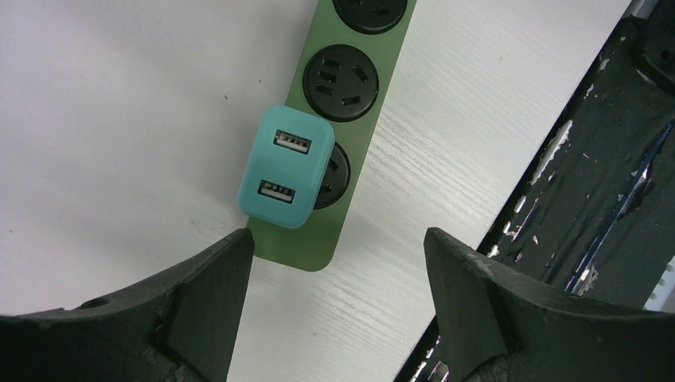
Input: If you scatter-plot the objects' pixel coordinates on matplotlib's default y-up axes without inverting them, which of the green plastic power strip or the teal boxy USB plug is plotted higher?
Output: the green plastic power strip
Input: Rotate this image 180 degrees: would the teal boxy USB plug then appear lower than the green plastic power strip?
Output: yes
